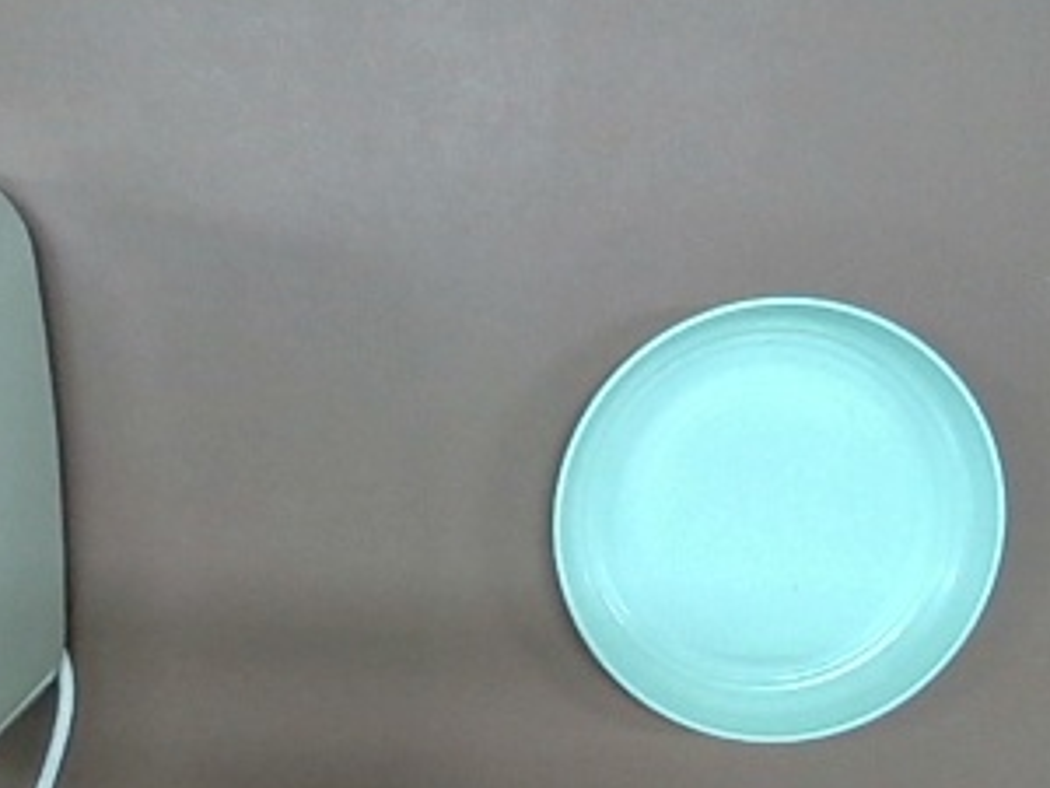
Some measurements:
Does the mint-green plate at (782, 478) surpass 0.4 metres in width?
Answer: Nope.
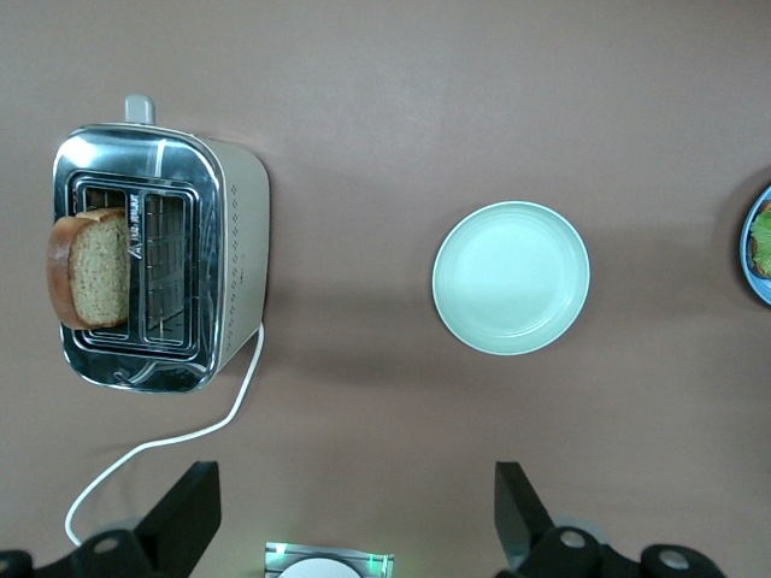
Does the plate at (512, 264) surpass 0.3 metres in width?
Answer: Nope.
